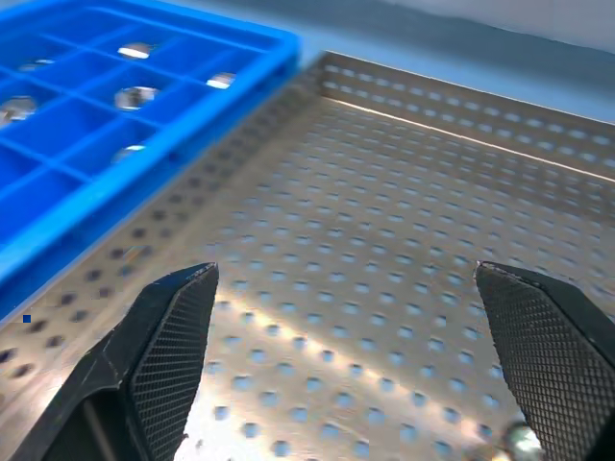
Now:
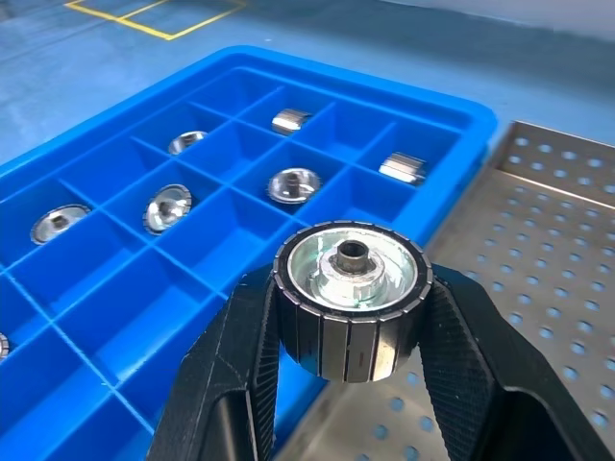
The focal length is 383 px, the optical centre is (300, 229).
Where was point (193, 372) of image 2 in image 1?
on the gripper
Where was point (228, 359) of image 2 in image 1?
on the gripper
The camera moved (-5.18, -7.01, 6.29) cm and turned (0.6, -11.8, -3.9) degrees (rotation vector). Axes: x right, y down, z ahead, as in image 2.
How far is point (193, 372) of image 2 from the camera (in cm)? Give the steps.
Match in image 1: it moves with the camera, so can't triangulate
Estimated depth ≈ 6.1 cm
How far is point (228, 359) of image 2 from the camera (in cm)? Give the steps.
Match in image 1: it moves with the camera, so can't triangulate
Estimated depth ≈ 6.2 cm
